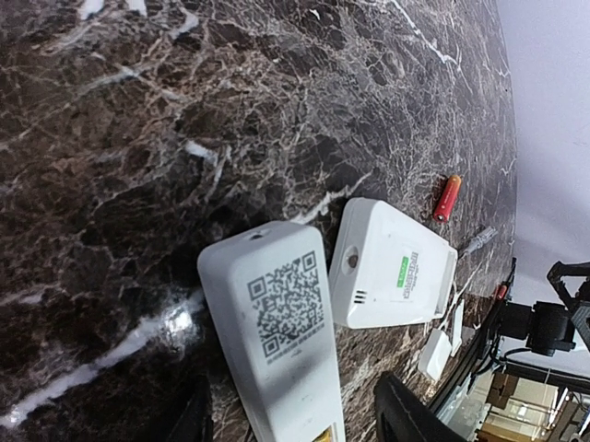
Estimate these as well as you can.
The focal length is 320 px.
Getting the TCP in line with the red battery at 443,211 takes 4 inches right and 1 inch up.
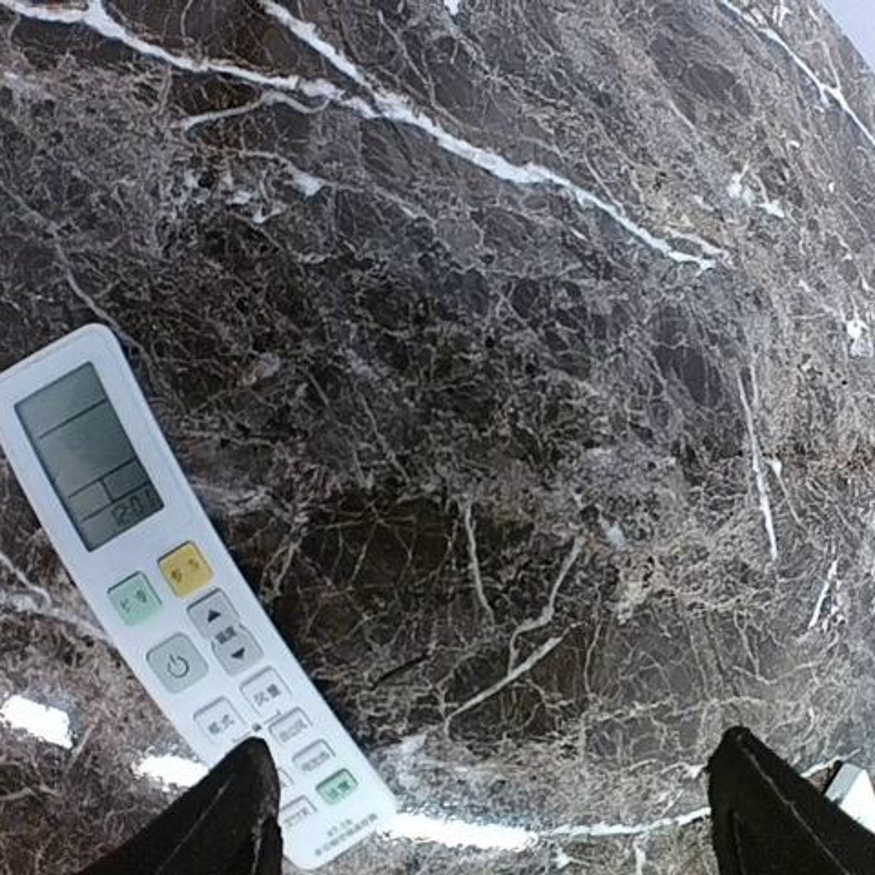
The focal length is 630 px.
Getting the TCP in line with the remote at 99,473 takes 3 inches left and 1 inch up.
